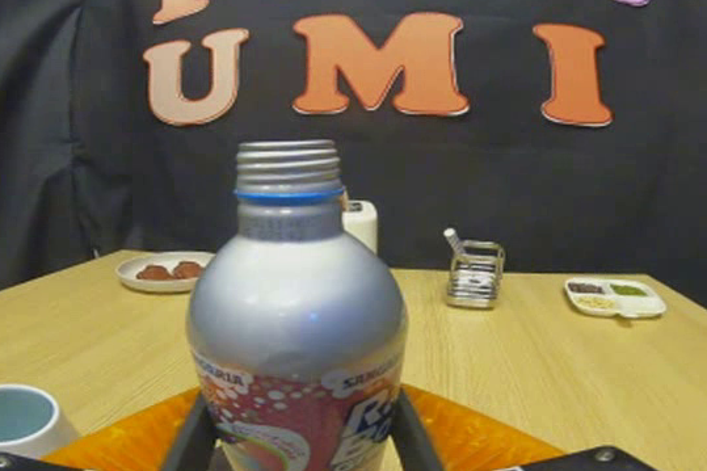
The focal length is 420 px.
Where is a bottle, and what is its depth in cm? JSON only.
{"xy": [294, 310], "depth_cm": 10.2}
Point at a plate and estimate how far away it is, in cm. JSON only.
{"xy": [177, 284], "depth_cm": 71.1}
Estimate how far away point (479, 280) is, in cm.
59.9
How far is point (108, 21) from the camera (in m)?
1.082
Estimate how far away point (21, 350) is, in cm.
44.6
